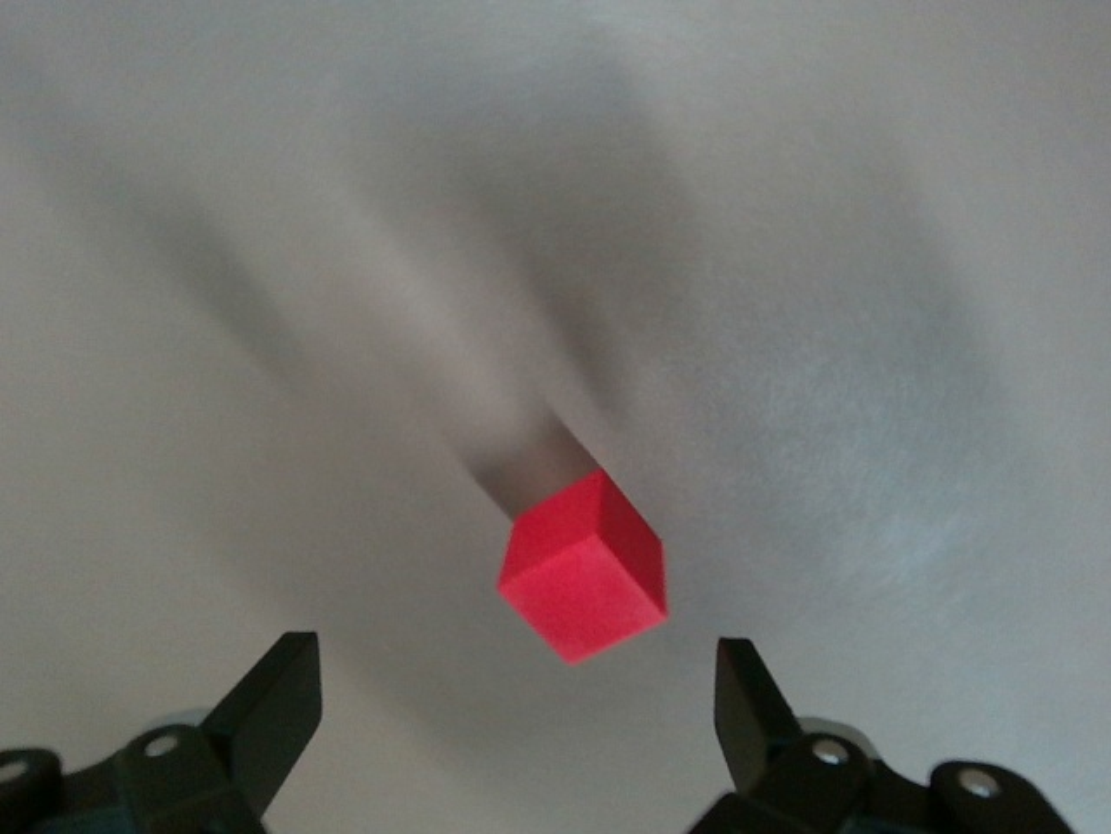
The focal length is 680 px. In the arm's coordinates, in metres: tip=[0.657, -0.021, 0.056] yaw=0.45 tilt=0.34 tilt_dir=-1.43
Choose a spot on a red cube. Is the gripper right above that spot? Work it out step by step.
Red cube: at (580, 577)
Where the gripper would land: (528, 633)
Offset right in the picture ≈ 0.014 m
Offset up in the picture ≈ 0.019 m
Picture right, in the arm's axes = (cos(yaw), sin(yaw)) = (cos(0.45), sin(0.45)) = (0.900, 0.435)
Picture up, in the arm's axes = (-sin(yaw), cos(yaw)) = (-0.435, 0.900)
Move = offset right · picture right + offset up · picture up = 0.014 · (0.900, 0.435) + 0.019 · (-0.435, 0.900) = (0.004, 0.023) m
Goal = tip + move = (0.657, -0.021) + (0.004, 0.023) = (0.661, 0.002) m
Distance to move = √(0.004² + 0.023²) = 0.023 m
Lined up (within 0.02 m)? 0.023 ≥ 0.02, so no
